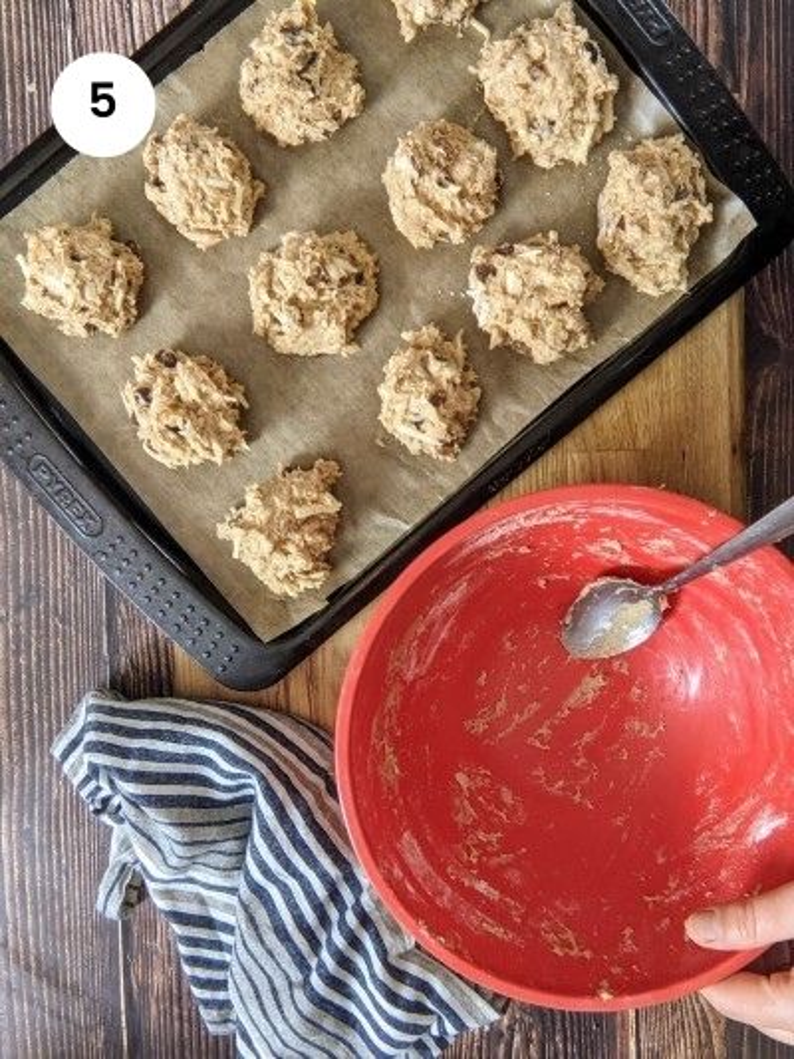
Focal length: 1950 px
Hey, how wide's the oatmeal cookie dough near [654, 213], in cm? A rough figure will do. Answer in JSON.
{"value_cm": 6}
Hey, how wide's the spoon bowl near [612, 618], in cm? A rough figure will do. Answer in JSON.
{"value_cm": 4}
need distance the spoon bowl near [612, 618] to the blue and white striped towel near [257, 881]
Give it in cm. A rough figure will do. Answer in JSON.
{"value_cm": 24}
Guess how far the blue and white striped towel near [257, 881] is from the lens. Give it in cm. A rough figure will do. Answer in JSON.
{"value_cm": 104}
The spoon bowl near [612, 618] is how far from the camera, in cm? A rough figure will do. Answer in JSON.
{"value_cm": 99}
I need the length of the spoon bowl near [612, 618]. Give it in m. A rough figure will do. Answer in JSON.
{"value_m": 0.06}
